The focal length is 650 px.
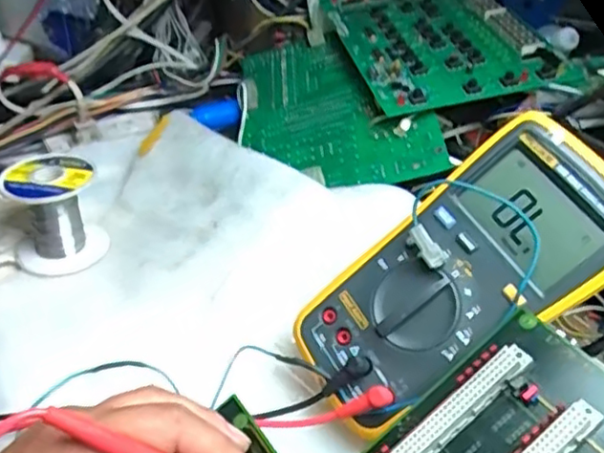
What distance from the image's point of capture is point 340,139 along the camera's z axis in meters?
0.52

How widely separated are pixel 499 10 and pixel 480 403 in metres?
0.40

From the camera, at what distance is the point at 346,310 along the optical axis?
35.1 centimetres

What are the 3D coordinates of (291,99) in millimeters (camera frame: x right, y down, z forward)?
(-10, -111, 568)

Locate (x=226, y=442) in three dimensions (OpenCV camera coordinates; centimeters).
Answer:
(-3.2, 9.0, 27.2)

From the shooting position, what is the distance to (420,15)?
587 mm

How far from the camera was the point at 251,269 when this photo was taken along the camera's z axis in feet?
1.33

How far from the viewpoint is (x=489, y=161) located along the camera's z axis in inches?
13.29

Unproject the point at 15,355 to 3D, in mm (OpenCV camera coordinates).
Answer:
(-180, 81, 403)

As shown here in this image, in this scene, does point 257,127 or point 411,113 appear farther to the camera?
point 257,127

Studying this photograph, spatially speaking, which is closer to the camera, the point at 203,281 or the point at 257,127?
the point at 203,281

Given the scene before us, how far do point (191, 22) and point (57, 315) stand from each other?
1.462ft

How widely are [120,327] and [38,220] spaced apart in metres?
0.10

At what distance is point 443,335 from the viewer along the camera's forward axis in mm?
324

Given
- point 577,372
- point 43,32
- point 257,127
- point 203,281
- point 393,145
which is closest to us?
point 577,372

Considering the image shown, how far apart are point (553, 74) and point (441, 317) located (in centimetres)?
27.1

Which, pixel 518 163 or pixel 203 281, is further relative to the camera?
pixel 203 281

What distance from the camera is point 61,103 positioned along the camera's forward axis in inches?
22.77

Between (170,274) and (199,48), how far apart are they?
428 mm

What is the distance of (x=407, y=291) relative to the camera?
0.33m

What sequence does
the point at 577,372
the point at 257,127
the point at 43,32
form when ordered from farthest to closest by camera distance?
the point at 43,32 > the point at 257,127 > the point at 577,372

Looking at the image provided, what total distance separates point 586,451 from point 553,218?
10.8cm

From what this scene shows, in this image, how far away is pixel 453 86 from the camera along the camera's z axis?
1.658 ft
